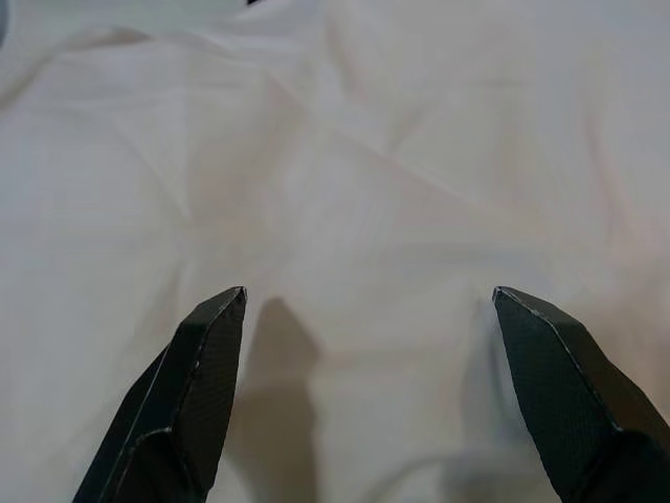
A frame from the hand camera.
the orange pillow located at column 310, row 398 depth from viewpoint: orange pillow not visible
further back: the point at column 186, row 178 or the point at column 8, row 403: the point at column 186, row 178
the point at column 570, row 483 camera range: 75 mm
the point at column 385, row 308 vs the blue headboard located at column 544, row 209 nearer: can't see any blue headboard
